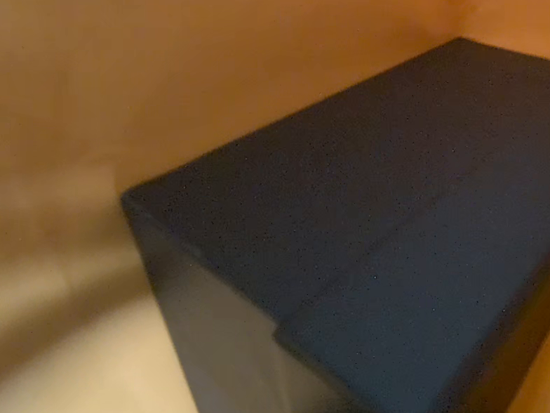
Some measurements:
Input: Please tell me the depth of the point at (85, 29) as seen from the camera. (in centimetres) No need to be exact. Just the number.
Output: 8
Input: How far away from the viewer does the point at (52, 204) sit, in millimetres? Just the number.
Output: 91
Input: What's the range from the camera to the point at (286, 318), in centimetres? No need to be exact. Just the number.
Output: 7
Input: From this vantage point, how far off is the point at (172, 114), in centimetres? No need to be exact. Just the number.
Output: 10
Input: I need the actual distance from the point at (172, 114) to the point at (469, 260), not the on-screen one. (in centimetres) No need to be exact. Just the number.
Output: 6
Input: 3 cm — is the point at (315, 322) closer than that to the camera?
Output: No.
